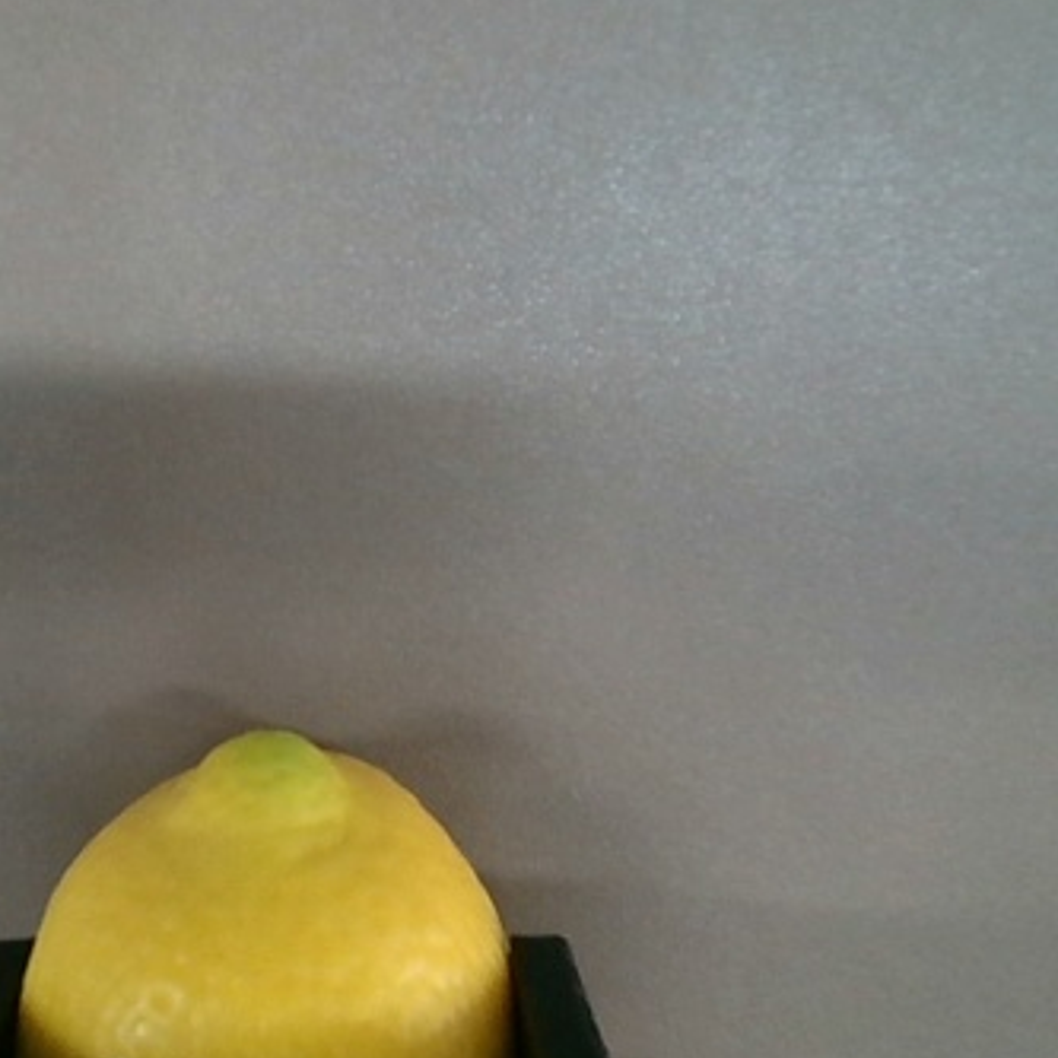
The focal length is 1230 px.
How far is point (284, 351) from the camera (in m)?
0.162
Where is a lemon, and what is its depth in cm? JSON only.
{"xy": [268, 1002], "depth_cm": 12.6}
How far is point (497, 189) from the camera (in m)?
0.157
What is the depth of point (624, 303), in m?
0.159
